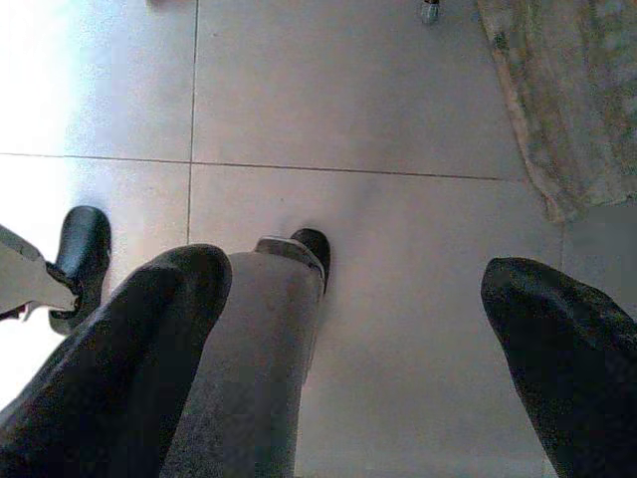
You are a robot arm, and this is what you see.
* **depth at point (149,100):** 0.58 m
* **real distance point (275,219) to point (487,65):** 0.38 m
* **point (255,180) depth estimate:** 0.58 m
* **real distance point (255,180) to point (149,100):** 0.19 m
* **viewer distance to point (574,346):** 0.07 m
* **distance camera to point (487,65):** 0.57 m
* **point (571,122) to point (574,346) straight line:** 0.62 m
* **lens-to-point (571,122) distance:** 0.57 m
